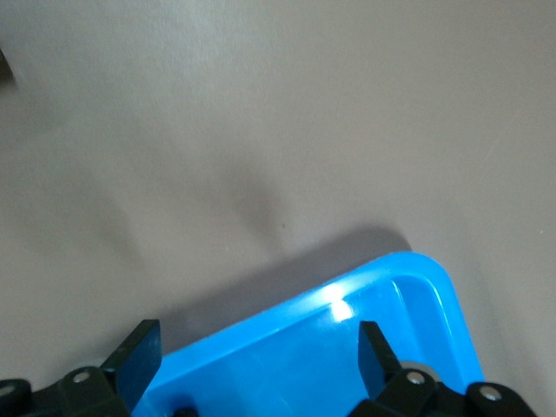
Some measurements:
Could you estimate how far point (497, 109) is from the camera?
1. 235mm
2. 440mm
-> 1. 235mm
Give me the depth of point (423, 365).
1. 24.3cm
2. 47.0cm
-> 1. 24.3cm
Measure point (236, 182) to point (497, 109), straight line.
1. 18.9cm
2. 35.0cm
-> 1. 18.9cm
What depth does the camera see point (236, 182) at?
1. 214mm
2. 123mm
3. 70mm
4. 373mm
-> 1. 214mm
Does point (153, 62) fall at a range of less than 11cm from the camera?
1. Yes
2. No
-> 2. No
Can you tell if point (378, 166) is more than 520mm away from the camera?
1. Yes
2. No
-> 2. No
